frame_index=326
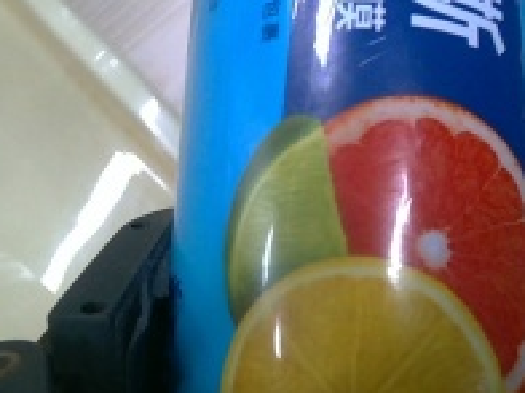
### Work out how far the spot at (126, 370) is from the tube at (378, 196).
3.7 cm

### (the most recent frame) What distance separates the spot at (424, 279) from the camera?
6.4 cm

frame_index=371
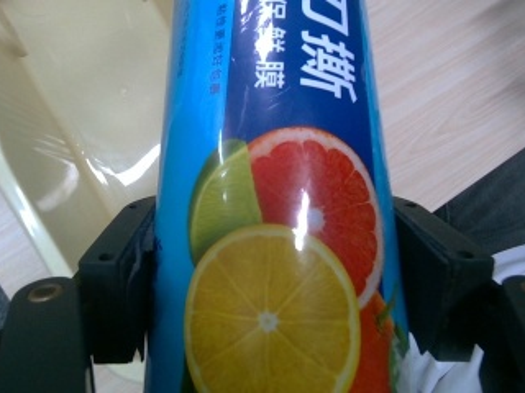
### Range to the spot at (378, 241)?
7.3 cm

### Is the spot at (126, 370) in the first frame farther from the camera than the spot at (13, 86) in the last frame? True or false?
False

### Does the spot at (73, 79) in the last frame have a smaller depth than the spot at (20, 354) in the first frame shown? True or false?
False

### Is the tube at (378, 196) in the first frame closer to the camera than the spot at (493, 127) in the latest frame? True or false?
True

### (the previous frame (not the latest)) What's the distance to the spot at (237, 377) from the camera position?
6.7 cm

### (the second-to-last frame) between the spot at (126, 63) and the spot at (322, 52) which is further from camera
The spot at (126, 63)

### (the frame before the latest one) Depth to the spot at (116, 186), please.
32.9 cm

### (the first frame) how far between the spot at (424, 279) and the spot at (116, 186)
28.3 cm

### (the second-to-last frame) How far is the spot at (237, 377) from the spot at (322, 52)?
4.1 cm

